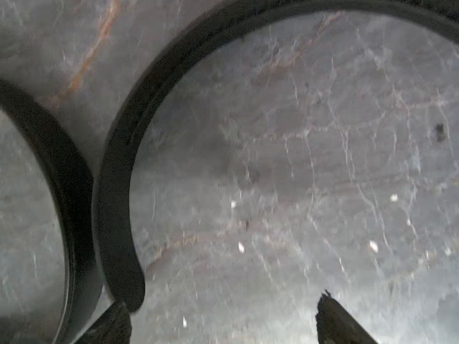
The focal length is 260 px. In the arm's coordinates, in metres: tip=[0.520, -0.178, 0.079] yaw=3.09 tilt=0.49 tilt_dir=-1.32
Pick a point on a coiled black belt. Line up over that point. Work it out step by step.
Coiled black belt: at (458, 11)
Where the gripper would land: (239, 264)
Gap right in the image ≈ 0.105 m
Gap up in the image ≈ 0.121 m
Image right, in the arm's axes = (cos(yaw), sin(yaw)) = (cos(3.09), sin(3.09)) = (-0.999, 0.052)
Image up, in the arm's axes = (-sin(yaw), cos(yaw)) = (-0.052, -0.999)
Move = gap right * image right + gap up * image up = 0.105 * (-0.999, 0.052) + 0.121 * (-0.052, -0.999) = (-0.111, -0.115) m
New position = tip + move = (0.520, -0.178) + (-0.111, -0.115) = (0.409, -0.293) m
Length of the move = sqrt((-0.111)^2 + (-0.115)^2) = 0.160 m
Lined up before moving (within 0.02 m)? 0.160 >= 0.02, so no
